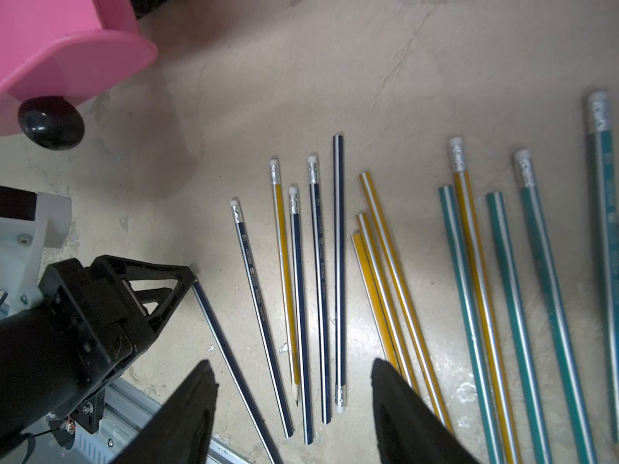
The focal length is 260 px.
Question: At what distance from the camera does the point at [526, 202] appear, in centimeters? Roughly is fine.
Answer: 15 cm

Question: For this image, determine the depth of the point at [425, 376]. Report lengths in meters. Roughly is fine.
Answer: 0.17 m

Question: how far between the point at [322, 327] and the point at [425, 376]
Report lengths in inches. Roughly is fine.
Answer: 3 in

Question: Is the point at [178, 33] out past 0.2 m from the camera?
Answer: yep

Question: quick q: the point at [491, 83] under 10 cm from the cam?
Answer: nope

